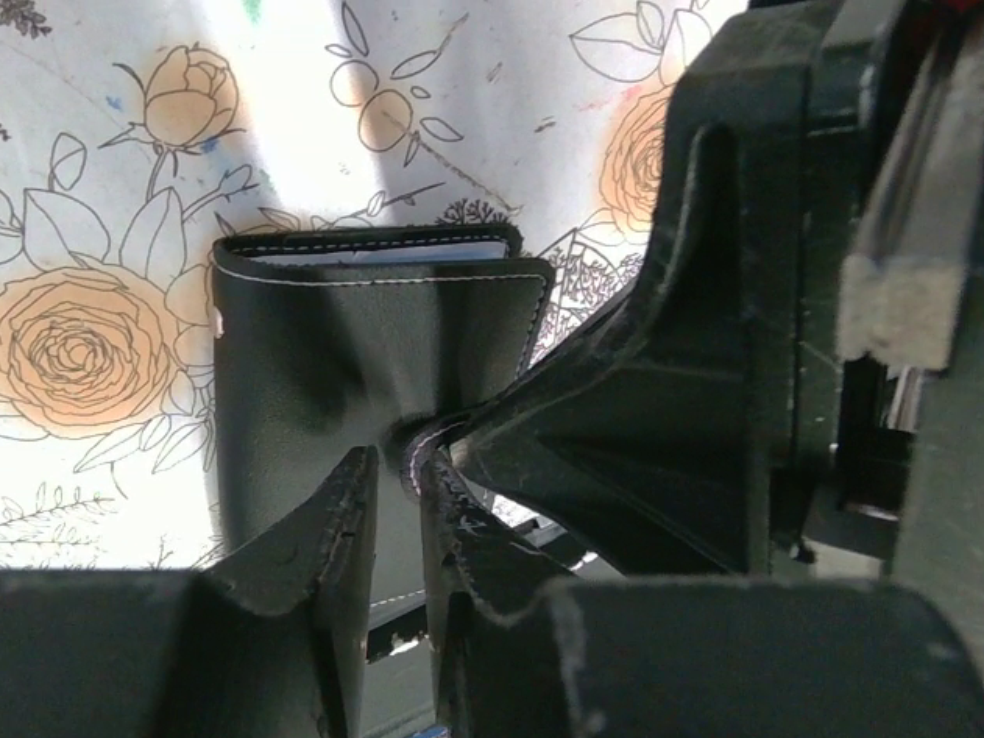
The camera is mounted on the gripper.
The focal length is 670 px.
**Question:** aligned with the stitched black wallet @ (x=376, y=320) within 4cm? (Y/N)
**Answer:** Y

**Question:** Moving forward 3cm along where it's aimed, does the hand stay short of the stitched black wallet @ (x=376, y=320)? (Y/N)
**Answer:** N

